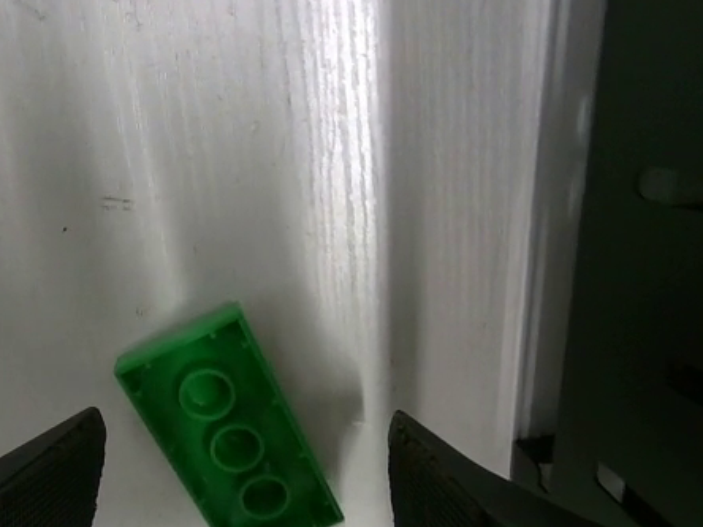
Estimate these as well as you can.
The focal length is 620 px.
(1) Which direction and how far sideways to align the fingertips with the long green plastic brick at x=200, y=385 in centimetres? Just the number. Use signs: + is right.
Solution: -1.0
